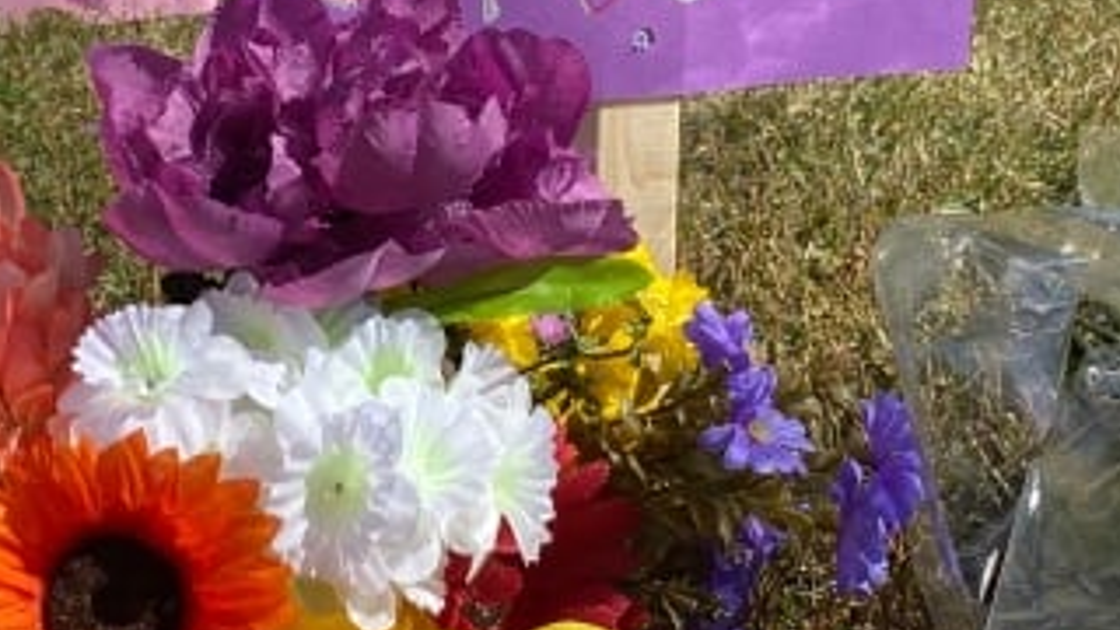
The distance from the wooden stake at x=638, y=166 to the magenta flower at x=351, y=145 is 38.6 cm.
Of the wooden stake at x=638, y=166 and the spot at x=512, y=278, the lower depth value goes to the spot at x=512, y=278.
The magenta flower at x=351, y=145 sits 80.4 cm from the camera.
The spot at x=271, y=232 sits 80.3 cm from the camera.
